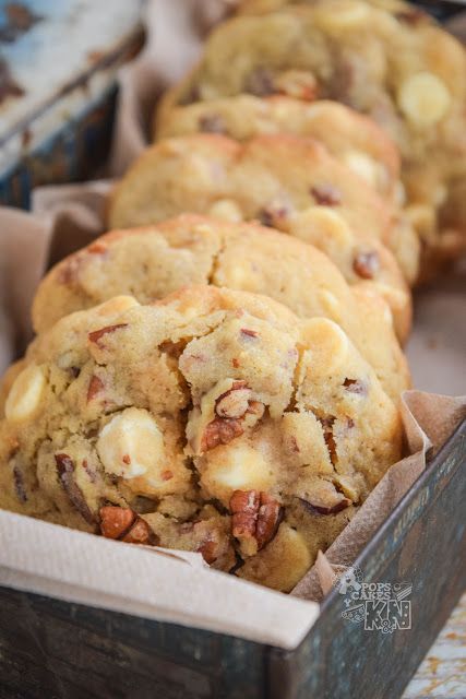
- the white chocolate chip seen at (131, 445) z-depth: 31.0cm
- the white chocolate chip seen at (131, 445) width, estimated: 1.4cm
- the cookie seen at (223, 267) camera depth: 34.7cm
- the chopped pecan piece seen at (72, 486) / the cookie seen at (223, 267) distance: 6.8cm
